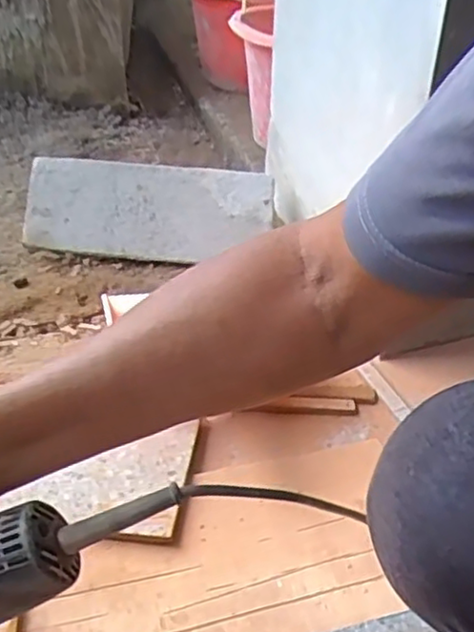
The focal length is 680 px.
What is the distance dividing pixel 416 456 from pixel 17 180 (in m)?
0.981

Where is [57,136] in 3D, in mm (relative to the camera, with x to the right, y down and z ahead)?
(-314, -312, 1237)

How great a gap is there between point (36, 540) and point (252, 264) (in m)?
0.193

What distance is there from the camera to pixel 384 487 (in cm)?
31.0

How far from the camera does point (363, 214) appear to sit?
0.333 metres

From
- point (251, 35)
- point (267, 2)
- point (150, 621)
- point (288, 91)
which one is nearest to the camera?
point (150, 621)

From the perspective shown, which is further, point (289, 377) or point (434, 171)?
point (289, 377)

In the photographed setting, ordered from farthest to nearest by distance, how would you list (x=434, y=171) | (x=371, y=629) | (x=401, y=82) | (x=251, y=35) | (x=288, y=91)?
(x=251, y=35), (x=288, y=91), (x=401, y=82), (x=371, y=629), (x=434, y=171)

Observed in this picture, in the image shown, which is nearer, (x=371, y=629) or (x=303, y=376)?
(x=303, y=376)

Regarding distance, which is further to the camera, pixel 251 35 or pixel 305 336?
pixel 251 35

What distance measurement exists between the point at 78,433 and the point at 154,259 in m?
0.557

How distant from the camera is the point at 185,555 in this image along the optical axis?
1.904 feet

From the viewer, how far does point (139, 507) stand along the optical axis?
0.384m

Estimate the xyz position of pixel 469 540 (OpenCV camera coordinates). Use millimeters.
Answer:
(94, 90, 265)

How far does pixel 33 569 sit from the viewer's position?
363mm

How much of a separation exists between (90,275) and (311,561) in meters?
0.510

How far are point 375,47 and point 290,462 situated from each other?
434mm

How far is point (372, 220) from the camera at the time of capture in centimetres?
32.8

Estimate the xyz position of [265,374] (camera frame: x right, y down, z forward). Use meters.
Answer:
(0.016, 0.033, 0.388)

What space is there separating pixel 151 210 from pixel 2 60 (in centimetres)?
48.9

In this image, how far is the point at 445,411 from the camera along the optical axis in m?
0.302

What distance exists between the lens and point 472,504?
10.52 inches

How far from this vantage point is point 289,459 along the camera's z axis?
0.669 m
